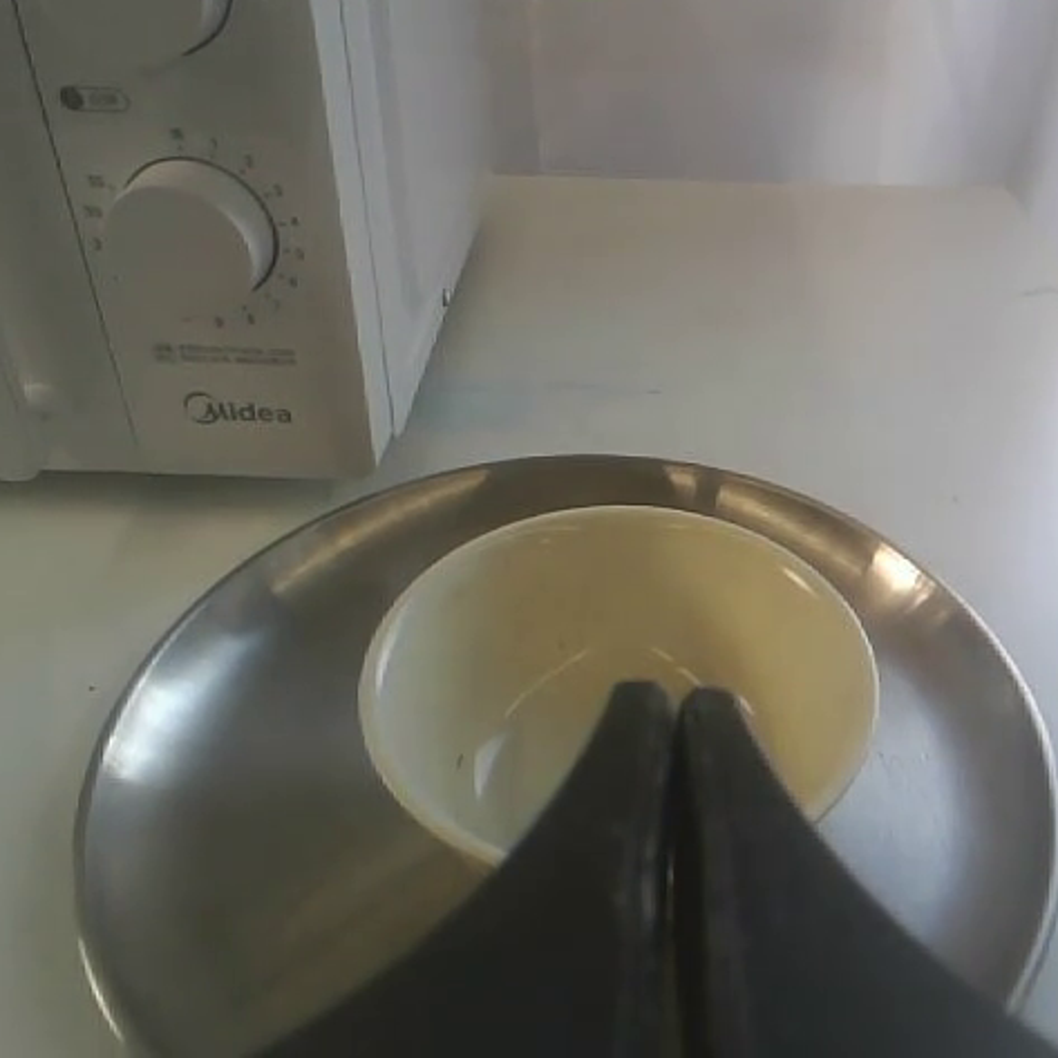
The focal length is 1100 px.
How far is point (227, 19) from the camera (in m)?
0.304
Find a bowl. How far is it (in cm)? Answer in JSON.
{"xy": [549, 658], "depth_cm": 32.6}
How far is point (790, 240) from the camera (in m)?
0.648
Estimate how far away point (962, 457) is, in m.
0.454
